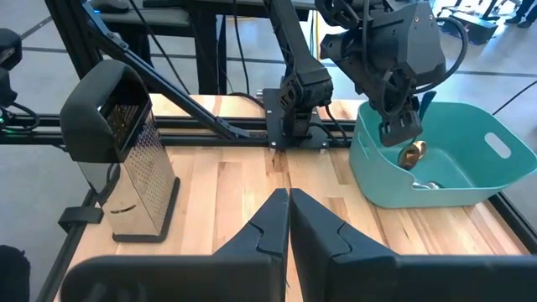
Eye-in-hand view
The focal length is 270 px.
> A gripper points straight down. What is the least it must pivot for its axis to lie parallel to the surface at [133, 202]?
roughly 2°
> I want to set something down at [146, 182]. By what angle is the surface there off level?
roughly 88°
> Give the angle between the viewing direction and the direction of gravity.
roughly 44°
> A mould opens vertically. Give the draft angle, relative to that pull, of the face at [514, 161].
roughly 9°
